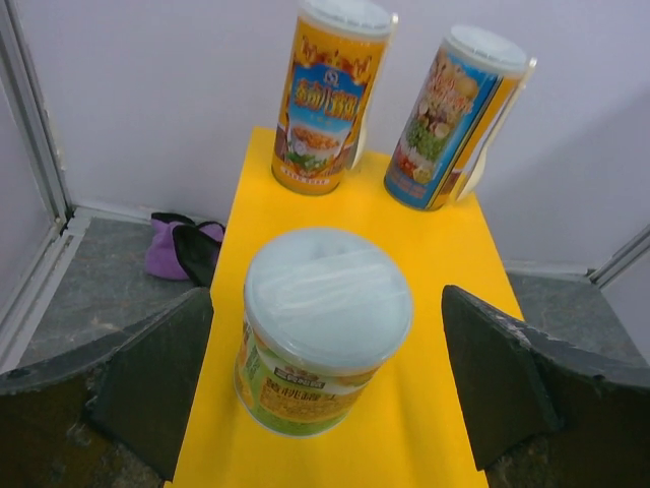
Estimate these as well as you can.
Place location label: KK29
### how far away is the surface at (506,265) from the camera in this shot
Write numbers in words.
eight hundred eighty-nine millimetres

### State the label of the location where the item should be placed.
KK29

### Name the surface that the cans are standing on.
A yellow surface

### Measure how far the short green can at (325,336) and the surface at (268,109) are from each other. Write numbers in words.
five hundred nineteen millimetres

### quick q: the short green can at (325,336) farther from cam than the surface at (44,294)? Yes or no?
no

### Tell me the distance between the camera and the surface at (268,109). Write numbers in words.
six hundred five millimetres

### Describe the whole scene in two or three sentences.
Three cans with pale plastic lids stand on a bright yellow surface, with a short, wide one in front and two taller ones behind. Dark gripper fingers reach in from the left and right. Behind the yellow surface are pale walls, a grey floor and a purple and black item on the floor.

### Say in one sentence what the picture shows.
The picture shows a gripper's dark fingers on either side of a yellow surface holding three lidded cans.

